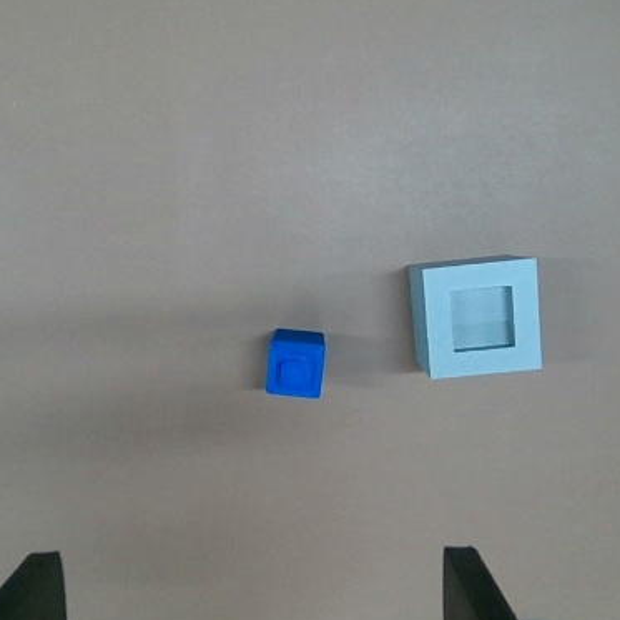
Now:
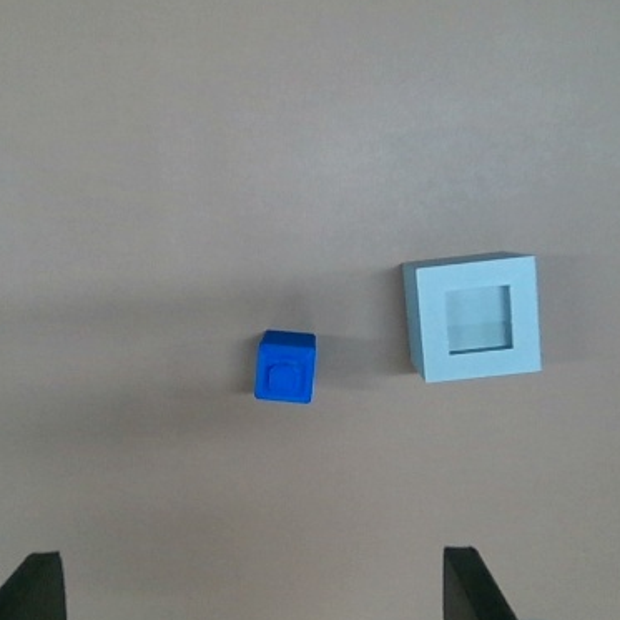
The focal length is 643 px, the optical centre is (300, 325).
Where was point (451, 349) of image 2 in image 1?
[455, 347]
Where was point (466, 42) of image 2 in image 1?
[471, 54]
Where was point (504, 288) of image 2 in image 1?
[506, 289]
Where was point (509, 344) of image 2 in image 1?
[511, 343]
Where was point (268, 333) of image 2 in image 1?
[279, 331]
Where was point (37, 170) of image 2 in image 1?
[58, 172]
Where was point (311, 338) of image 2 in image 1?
[320, 336]
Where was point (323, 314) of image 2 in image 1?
[331, 314]
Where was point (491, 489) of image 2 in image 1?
[492, 485]
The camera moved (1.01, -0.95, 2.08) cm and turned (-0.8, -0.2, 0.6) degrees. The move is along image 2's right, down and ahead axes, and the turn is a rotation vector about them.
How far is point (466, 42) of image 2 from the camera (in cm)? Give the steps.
Same point in image 1: (471, 54)
Lens distortion: small
With the camera's turn undone = (471, 54) rotated by (0.8, 0.2, -0.6) degrees = (472, 41)
Shift in x = 472 - 466 = 6 px, too small to triangulate
Estimated depth ≈ 52.7 cm
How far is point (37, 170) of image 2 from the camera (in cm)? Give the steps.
Same point in image 1: (58, 172)
Lens distortion: small
With the camera's turn undone = (58, 172) rotated by (0.8, 0.2, -0.6) degrees = (58, 165)
Shift in x = 58 - 37 = 21 px
Pixels from centre = 58 - 300 = -242 px
Depth = (focal length · move right - pixels from centre · move ahead) / shift = (643 · 1.01 - (-242) · 2.08) / 21 = (649.43 - (-503.36)) / 21 = 1152.79 / 21 = 54.9 cm
